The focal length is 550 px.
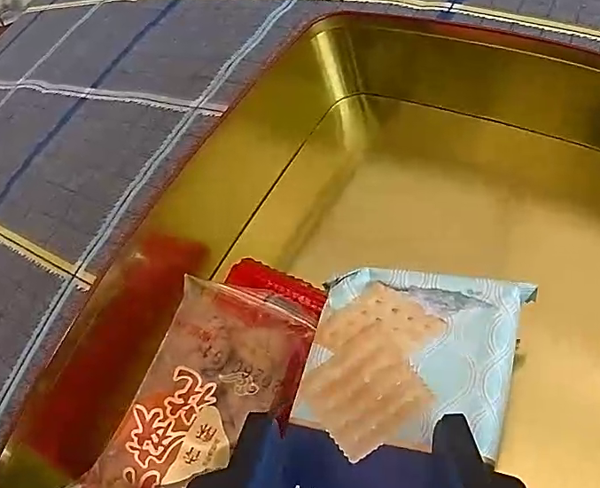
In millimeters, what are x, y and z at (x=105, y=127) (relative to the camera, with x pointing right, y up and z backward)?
(-115, 69, -303)

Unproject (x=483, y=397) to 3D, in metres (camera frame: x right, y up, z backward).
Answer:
(0.044, -0.037, -0.122)

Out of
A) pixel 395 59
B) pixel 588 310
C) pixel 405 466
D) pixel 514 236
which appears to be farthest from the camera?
pixel 395 59

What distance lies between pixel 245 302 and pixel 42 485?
0.306 ft

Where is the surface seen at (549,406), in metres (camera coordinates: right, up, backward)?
(0.077, -0.050, -0.151)

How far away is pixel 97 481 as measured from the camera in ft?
0.458

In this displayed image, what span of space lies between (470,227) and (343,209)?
0.051 meters

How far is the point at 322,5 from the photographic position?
31.0cm

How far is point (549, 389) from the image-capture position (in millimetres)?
154

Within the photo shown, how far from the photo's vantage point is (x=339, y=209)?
0.216 meters

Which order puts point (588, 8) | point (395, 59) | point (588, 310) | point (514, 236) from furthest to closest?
point (588, 8) → point (395, 59) → point (514, 236) → point (588, 310)

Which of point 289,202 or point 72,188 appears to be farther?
point 72,188

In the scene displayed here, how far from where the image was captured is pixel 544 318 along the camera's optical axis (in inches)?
6.58

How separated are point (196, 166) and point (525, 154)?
12.8 cm

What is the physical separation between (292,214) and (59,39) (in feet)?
1.057

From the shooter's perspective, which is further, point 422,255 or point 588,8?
point 588,8

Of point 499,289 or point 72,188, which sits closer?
point 499,289

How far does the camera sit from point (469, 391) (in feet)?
0.408

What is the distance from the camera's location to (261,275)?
197 mm

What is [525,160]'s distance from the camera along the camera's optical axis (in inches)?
8.01

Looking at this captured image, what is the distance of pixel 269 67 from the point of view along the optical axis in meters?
0.198

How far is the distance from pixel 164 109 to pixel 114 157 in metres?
0.038

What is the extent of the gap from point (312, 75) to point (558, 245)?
0.120 m
